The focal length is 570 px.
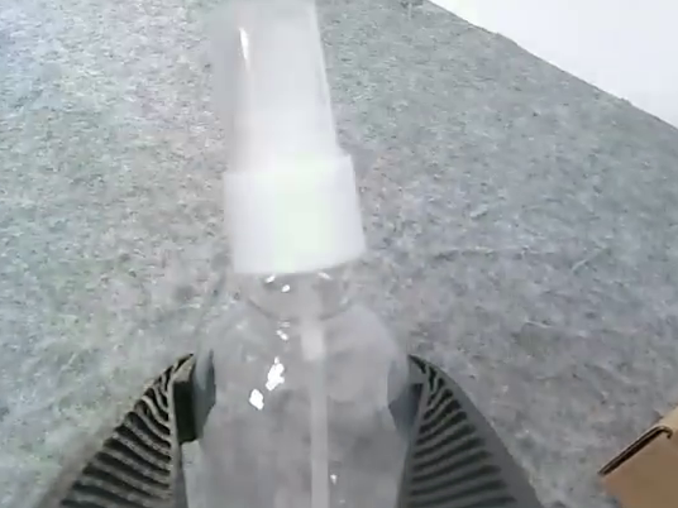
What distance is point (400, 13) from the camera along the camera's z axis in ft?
1.627

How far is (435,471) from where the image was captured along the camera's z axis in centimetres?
9.2

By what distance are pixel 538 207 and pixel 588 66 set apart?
0.632 ft

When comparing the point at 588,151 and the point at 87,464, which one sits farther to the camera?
the point at 588,151

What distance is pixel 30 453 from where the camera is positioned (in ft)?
0.725

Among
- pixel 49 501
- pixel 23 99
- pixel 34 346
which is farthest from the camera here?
pixel 23 99

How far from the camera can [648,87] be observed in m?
0.463

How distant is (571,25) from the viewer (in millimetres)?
477

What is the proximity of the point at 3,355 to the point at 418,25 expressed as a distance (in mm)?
399

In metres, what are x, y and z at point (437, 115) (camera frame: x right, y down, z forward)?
(0.070, -0.100, 0.412)

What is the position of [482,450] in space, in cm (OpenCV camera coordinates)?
(2.4, 3.2, 9.5)

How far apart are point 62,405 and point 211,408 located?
0.147m

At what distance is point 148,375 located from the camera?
0.244 meters

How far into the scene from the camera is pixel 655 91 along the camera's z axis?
0.461 meters

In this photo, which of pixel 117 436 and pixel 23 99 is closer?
pixel 117 436

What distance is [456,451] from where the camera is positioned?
0.095 metres

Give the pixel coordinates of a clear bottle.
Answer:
[296, 379]

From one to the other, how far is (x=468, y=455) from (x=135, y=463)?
0.176ft

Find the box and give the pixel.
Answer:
(672,474)
